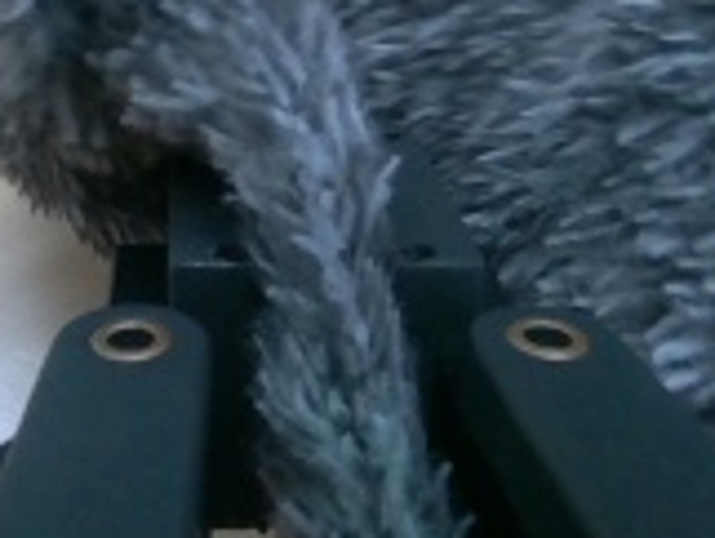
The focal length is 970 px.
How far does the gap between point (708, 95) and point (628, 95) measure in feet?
0.041

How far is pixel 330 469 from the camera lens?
0.080 metres

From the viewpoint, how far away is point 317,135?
0.094m

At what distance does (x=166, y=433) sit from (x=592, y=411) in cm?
3.1

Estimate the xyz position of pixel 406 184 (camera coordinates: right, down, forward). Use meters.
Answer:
(0.005, -0.009, 0.108)

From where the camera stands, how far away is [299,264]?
0.287 ft

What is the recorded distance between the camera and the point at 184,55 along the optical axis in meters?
0.097

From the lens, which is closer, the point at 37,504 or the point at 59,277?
the point at 37,504

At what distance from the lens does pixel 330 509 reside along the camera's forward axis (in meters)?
0.080

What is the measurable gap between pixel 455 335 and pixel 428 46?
0.274 feet

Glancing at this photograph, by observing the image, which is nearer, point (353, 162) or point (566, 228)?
point (353, 162)

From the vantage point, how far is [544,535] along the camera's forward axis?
67 millimetres

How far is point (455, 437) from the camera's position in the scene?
0.086m

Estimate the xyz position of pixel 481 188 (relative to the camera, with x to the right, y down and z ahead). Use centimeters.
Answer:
(2.0, -1.3, 16.0)

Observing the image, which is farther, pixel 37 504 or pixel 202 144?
pixel 202 144

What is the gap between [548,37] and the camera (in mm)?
165

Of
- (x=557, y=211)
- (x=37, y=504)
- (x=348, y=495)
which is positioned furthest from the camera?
(x=557, y=211)

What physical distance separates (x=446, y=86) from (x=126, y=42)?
73mm

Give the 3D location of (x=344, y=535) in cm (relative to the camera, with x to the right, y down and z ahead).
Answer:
(-0.1, 2.1, 7.9)

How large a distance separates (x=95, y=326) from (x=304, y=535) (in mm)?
24

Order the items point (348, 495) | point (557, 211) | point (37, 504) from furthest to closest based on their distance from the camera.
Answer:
point (557, 211) → point (348, 495) → point (37, 504)

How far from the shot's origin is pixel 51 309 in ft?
0.555

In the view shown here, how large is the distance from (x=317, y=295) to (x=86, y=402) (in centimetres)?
2.4
